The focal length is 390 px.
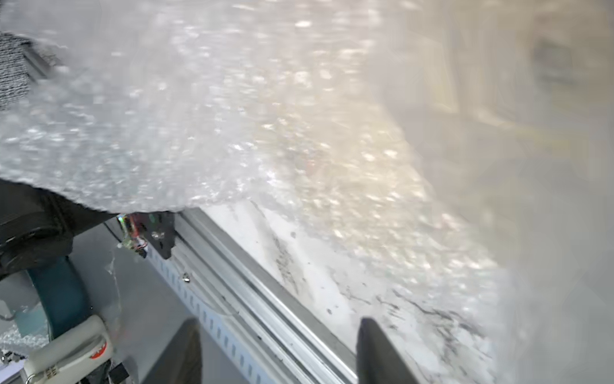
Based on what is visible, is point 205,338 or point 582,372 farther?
point 205,338

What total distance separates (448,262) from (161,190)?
13.8 cm

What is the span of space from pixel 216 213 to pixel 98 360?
566 millimetres

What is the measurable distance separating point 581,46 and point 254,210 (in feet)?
0.670

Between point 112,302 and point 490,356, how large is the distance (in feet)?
1.965

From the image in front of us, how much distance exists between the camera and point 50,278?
0.727 metres

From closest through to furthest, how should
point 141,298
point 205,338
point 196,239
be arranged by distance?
point 196,239 < point 205,338 < point 141,298

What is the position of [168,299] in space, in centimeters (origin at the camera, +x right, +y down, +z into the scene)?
(-16.0, 11.1, 45.6)

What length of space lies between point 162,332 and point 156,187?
15.01 inches

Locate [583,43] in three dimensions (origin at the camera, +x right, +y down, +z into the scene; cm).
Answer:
(8.8, -4.5, 12.3)

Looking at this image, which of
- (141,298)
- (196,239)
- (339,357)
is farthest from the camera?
(141,298)

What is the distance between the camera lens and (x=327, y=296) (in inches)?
10.13

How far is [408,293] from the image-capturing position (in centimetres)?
21.1

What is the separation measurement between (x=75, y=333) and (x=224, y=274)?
52.3cm

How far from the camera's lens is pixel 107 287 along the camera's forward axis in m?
0.626

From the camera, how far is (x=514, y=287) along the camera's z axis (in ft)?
0.568

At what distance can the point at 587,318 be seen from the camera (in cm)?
16.0

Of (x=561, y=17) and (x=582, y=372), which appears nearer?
(x=561, y=17)

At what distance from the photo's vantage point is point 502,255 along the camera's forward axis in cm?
16.9

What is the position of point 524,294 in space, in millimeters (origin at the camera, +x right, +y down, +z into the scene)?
(87, 37, 172)

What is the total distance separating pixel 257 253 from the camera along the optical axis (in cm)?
29.5

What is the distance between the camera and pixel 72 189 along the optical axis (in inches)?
6.51

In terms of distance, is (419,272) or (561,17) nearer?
(561,17)
